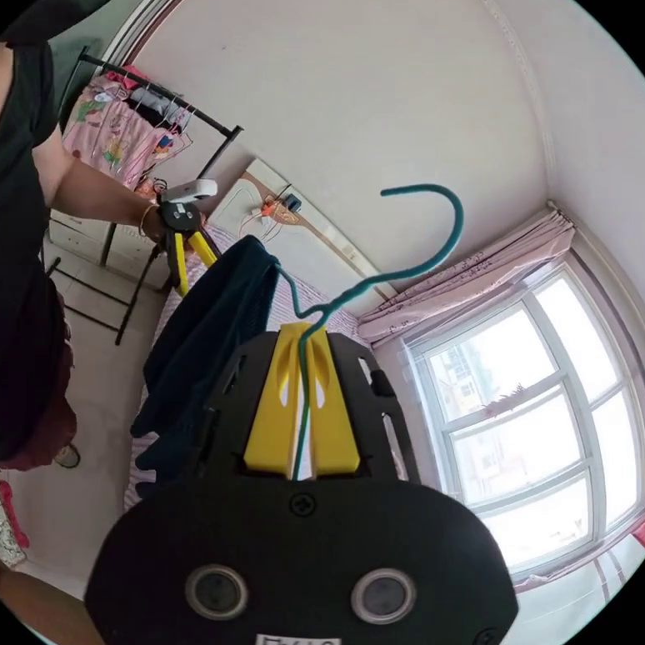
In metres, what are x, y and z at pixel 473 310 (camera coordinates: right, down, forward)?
(1.642, -0.128, 2.255)

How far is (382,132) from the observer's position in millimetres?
1230

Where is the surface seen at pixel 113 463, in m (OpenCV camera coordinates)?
(-1.171, 0.823, 0.835)

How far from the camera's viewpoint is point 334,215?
5.749ft

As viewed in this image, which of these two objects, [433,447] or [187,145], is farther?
[433,447]

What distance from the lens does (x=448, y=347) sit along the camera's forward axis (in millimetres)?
2555

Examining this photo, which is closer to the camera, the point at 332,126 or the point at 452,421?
the point at 332,126

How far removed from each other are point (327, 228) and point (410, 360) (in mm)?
1685

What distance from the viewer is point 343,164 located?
1.410 metres

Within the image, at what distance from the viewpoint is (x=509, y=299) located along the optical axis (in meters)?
2.077

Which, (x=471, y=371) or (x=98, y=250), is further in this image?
(x=471, y=371)

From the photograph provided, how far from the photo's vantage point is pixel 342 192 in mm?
1595

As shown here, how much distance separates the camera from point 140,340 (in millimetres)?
1350

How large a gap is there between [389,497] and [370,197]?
1928 millimetres

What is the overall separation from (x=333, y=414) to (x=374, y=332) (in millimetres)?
2700

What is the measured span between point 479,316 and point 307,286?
192.5 cm

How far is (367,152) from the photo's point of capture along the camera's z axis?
53.18 inches

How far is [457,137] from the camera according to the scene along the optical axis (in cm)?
124.1

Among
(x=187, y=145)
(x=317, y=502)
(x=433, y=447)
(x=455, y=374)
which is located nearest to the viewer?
(x=317, y=502)

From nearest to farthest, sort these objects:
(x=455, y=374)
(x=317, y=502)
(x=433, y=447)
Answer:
(x=317, y=502) < (x=433, y=447) < (x=455, y=374)

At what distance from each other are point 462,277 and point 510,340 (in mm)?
883

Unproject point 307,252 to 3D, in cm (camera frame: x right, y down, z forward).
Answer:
(-12.5, -60.6, 195.3)

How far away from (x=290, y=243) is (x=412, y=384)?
6.200 ft
